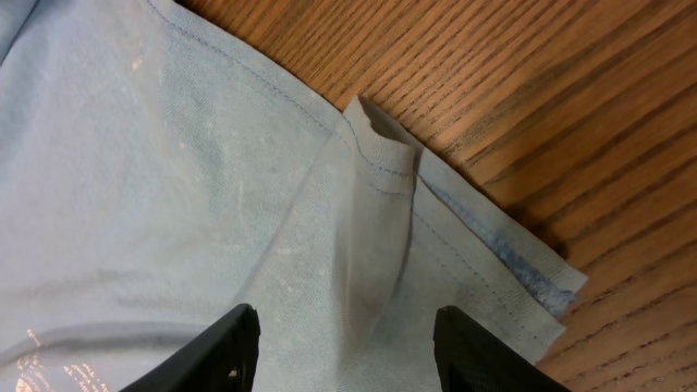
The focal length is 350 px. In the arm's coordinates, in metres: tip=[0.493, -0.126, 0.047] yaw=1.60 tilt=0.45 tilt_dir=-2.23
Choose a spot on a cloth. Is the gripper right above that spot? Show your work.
Cloth: at (204, 195)
Spot straight below the gripper: (384, 270)
Error right in the image ≈ -0.094 m
Error up in the image ≈ 0.022 m
Image right, in the arm's axes = (cos(yaw), sin(yaw)) = (cos(1.60), sin(1.60)) = (-0.029, 1.000)
Image up, in the arm's axes = (-sin(yaw), cos(yaw)) = (-1.000, -0.029)
Move = error right × image right + error up × image up = -0.094 × (-0.029, 1.000) + 0.022 × (-1.000, -0.029) = (-0.019, -0.095) m
New position = tip + move = (0.493, -0.126) + (-0.019, -0.095) = (0.474, -0.221) m
Length of the move = √((-0.019)² + (-0.095)²) = 0.097 m
Lined up (within 0.02 m)? 0.097 ≥ 0.02, so no
